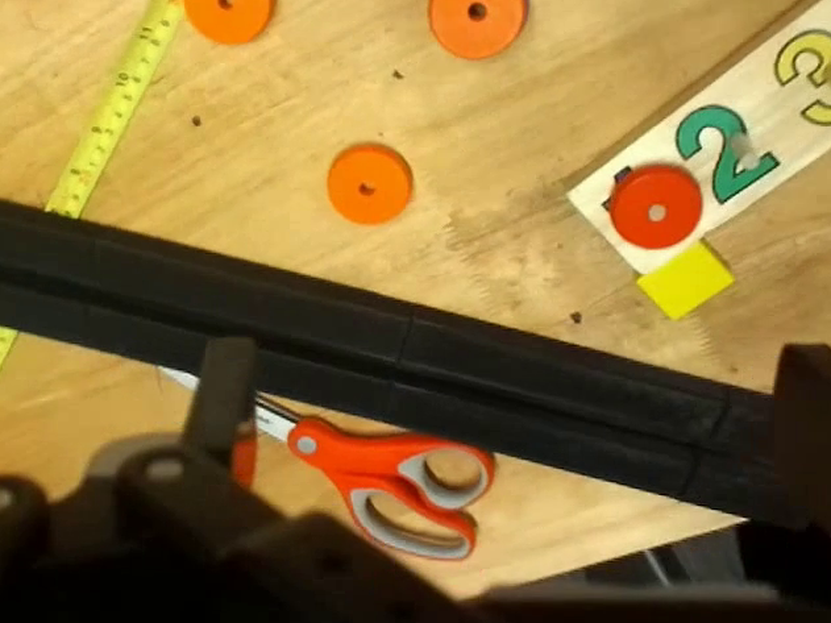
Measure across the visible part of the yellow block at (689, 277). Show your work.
Physical size ≈ 3.3 cm
Edges: (654, 301), (718, 259)
Size in the image = √((718 − 654)² + (301 − 259)²) = 77 px
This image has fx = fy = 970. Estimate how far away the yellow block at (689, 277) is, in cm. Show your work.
Depth = focal length × physical size / size in the image = 970 × 3.3 / 77 = 41.6 cm
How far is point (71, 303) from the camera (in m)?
0.47
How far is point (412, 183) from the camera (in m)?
0.43
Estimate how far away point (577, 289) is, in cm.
44.6
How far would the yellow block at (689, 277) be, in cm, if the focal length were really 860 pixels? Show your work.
Depth = focal length × physical size / size in the image = 860 × 3.3 / 77 = 36.9 cm
